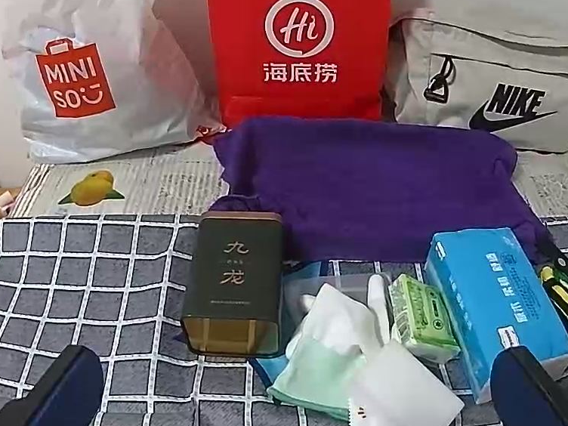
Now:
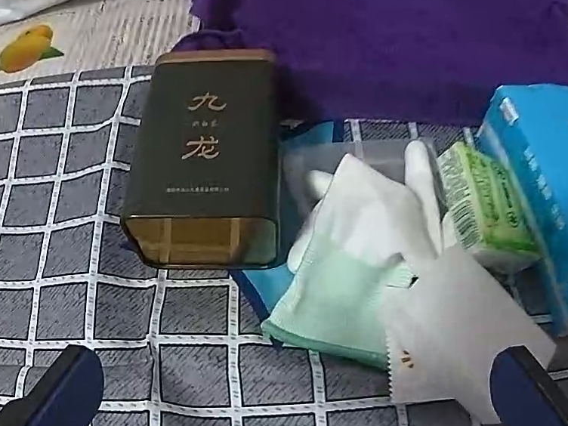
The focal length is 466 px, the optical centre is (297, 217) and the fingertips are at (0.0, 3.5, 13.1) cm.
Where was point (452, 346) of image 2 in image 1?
[392, 405]
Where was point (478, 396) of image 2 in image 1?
out of view
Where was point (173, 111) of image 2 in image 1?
[214, 252]
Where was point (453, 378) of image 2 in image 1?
out of view
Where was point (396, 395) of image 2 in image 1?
out of view
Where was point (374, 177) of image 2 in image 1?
[343, 299]
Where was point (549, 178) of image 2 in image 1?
[463, 295]
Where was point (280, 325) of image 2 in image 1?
[279, 389]
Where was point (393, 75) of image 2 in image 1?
[367, 226]
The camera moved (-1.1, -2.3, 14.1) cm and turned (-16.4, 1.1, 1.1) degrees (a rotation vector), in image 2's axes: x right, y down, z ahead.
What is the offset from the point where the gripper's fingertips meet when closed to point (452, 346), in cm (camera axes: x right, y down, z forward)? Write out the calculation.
In image 1: (392, 405)
Lens distortion: too large to triangulate
Estimated depth ≈ 20.3 cm
Right of the camera ≈ 7.2 cm
Down from the camera ≈ 6.0 cm
Offset = (right, down, depth) − fingertips = (7.2, 6.0, 20.3) − (0.0, 3.5, 13.1) = (7.2, 2.5, 7.2) cm
Would closing now pinch that exact spot? no
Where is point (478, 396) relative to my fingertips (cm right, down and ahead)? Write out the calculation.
In image 1: out of view, so can't triangulate
Estimated depth ≈ 20.3 cm
Right of the camera ≈ 8.8 cm
Down from the camera ≈ 8.7 cm
Offset = (right, down, depth) − fingertips = (8.8, 8.7, 20.3) − (0.0, 3.5, 13.1) = (8.8, 5.2, 7.2) cm
Would closing now pinch that exact spot? no
